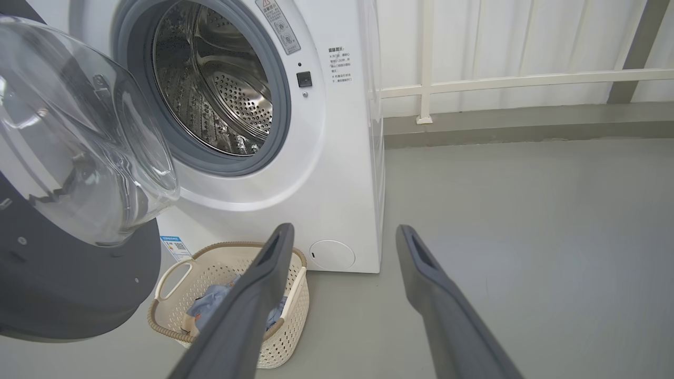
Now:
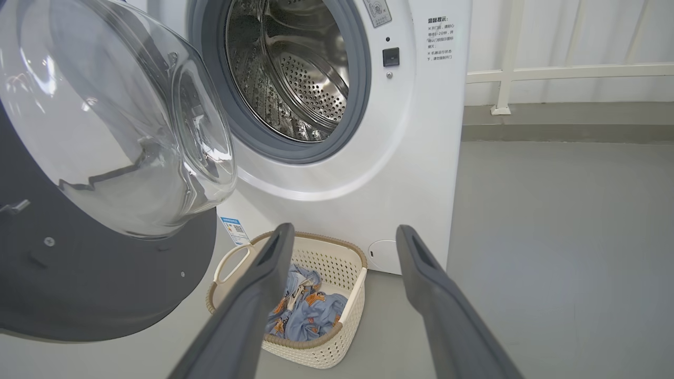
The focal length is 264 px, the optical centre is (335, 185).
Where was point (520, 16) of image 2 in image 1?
[432, 38]
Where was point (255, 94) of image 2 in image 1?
[189, 112]
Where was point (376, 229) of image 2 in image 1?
[313, 231]
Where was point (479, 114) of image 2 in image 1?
[405, 124]
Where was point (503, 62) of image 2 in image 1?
[422, 78]
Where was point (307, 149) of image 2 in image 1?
[242, 162]
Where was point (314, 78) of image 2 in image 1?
[248, 95]
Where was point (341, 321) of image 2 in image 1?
[282, 317]
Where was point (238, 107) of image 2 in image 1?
[171, 125]
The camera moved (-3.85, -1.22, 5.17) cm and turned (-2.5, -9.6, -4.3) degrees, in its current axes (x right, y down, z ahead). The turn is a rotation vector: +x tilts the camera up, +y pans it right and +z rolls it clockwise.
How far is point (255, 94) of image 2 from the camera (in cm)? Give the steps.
Same point in image 1: (189, 112)
Lens distortion: small
With the camera's turn undone = (189, 112) rotated by (2.5, 9.6, 4.3) degrees = (247, 97)
Disparity in x = 247 - 255 = -8 px, too small to triangulate
Depth by eye: about 57.8 cm
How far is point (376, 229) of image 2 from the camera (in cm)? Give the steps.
Same point in image 1: (313, 231)
Lens distortion: small
With the camera's turn undone = (313, 231) rotated by (2.5, 9.6, 4.3) degrees = (354, 219)
Disparity in x = 354 - 376 = -22 px
Pixels from centre = 354 - 335 = 19 px
Depth = (focal length * move right - pixels from centre * move ahead) / disparity = (264 * (-3.85) - 19 * 5.17) / (-22) = (-1016.4 - 98.23) / (-22) = -1114.63 / (-22) = 50.7 cm
